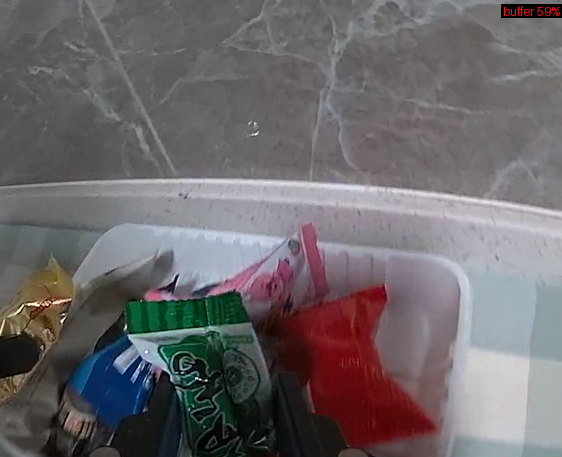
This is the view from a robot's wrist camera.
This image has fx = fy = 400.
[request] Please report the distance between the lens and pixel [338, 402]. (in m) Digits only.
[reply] 0.147
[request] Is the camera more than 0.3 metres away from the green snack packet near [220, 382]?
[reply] No
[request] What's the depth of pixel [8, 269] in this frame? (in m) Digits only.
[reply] 0.346
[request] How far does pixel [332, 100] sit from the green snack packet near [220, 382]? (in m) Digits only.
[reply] 0.150
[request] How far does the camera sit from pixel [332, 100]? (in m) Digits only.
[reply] 0.199
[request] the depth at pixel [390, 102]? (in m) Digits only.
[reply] 0.189
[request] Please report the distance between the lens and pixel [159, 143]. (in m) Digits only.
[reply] 0.259
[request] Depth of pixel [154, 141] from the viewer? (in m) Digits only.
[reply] 0.259
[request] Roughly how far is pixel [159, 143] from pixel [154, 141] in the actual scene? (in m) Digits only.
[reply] 0.004
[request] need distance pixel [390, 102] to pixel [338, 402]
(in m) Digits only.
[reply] 0.141
